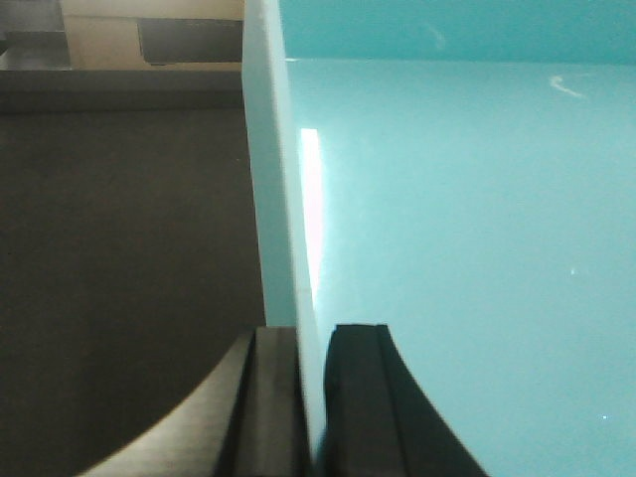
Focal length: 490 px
Input: Estimate, in the real 3D scene, the distance from point x=142, y=374 to point x=281, y=273.
Output: 16.5 inches
Input: From where the camera stands, is point x=585, y=354 or point x=52, y=459 closer?
Output: Point x=585, y=354
Input: Estimate the camera's range to point x=270, y=275.
Output: 6.7 inches
Input: Out of point x=281, y=273 and point x=98, y=193, which is closer in?
Output: Point x=281, y=273
Input: Say the depth of point x=142, y=374.
Output: 19.6 inches
